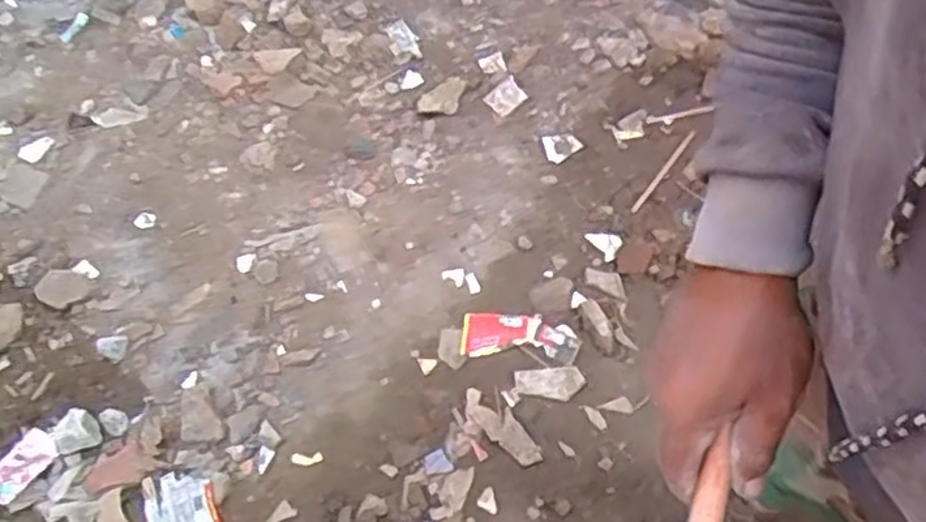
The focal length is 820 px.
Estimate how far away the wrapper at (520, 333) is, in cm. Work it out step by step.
Endpoints: (461, 334), (580, 342)
Real span ≈ 21.8 cm
Apparent span = √((580 - 461)² + (342 - 334)²) = 119 px
Distance = focal length × real span / apparent span = 820 × 21.8 / 119 = 150.2 cm
